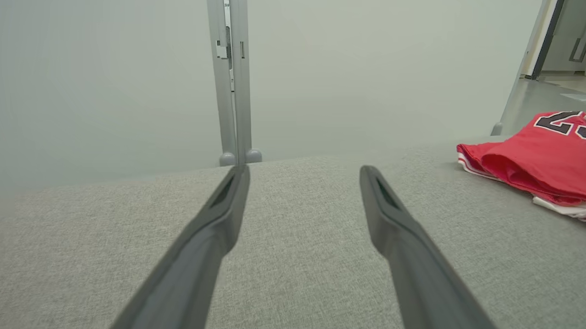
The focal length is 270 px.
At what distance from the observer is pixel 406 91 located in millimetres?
781

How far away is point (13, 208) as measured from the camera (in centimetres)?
26.9

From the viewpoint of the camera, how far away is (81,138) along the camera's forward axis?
22.06 inches

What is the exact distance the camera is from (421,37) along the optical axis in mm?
714

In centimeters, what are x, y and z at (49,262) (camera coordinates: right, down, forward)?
(-19.2, 7.7, 20.4)

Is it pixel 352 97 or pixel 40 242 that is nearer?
pixel 40 242

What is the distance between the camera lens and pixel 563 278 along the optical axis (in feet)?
0.660

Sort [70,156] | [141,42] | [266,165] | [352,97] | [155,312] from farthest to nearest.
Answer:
[352,97]
[70,156]
[141,42]
[266,165]
[155,312]

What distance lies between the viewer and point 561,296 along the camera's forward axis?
0.616ft

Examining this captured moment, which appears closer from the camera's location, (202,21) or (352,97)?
(202,21)

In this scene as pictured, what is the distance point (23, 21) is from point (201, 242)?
2.122ft

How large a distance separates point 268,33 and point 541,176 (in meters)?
0.544

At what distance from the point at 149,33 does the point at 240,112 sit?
0.800 ft

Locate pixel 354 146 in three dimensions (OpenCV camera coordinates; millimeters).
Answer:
(187, -57, 812)

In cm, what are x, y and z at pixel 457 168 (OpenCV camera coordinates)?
(22.8, 0.5, 36.5)

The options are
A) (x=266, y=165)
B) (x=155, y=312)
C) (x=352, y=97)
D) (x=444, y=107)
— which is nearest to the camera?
(x=155, y=312)

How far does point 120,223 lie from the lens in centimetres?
24.7

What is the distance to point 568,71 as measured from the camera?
133.23 inches

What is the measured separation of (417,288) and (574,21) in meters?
4.871

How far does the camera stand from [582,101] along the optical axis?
7.792 feet

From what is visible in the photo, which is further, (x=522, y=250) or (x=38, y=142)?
(x=38, y=142)

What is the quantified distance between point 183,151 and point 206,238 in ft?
2.059

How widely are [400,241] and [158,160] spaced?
0.666 meters
